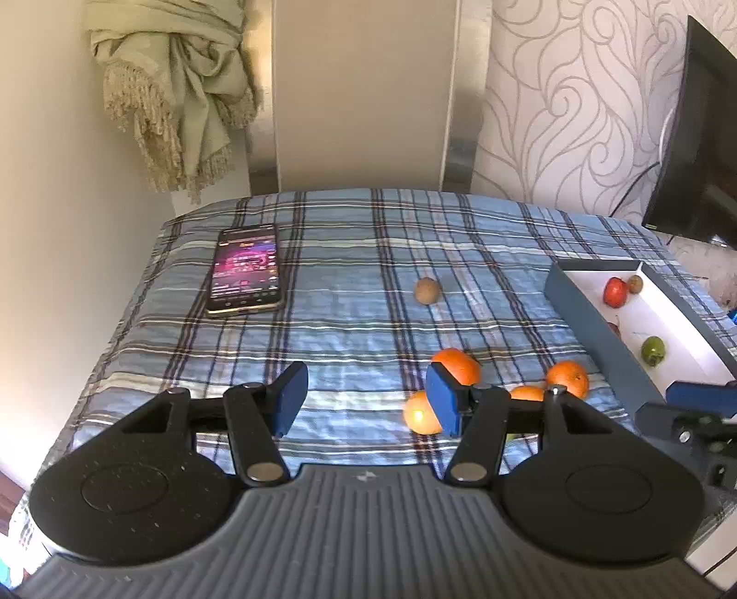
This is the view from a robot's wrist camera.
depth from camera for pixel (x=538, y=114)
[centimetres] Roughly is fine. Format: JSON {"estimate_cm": 54}
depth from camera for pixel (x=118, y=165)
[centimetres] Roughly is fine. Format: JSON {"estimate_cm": 38}
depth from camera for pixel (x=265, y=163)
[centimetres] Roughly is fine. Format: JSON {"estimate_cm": 54}
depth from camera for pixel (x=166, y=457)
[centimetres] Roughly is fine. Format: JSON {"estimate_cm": 6}
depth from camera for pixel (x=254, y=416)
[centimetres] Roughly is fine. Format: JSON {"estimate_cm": 8}
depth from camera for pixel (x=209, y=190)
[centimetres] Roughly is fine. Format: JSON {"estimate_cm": 55}
